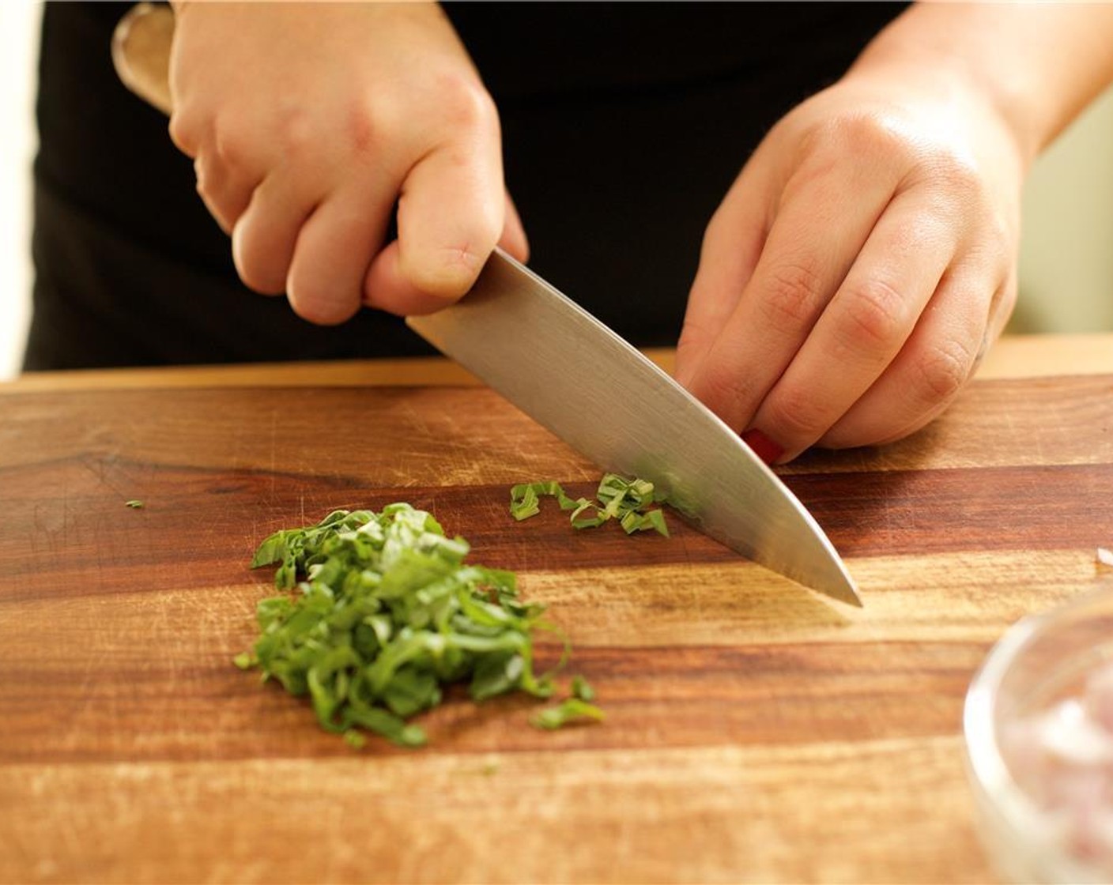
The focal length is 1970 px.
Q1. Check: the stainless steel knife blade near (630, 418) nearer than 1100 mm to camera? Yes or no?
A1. Yes

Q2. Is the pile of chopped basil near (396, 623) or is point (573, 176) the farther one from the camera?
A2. Point (573, 176)

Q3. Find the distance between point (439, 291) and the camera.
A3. Roughly 58 cm

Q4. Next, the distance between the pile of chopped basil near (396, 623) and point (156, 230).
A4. Roughly 31 cm

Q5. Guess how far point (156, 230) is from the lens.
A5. Roughly 76 cm

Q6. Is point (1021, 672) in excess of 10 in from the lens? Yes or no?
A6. Yes

